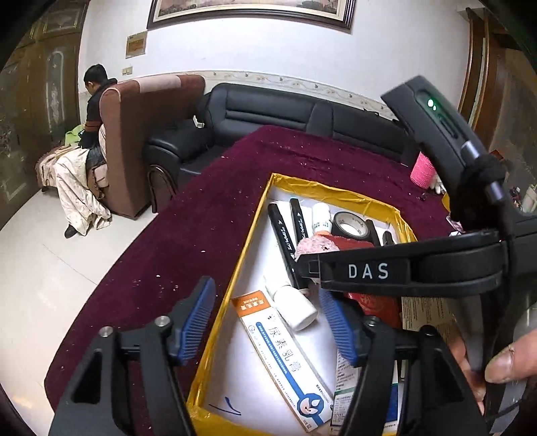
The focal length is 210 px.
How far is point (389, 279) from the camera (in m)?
0.062
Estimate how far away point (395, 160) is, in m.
1.372
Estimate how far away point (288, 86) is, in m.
1.422
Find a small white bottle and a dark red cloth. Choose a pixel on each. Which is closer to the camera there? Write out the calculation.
Small white bottle: pixel (297, 311), depth: about 15.4 cm
Dark red cloth: pixel (198, 236), depth: about 23.2 cm
Comparison: 15.4 < 23.2
Answer: small white bottle
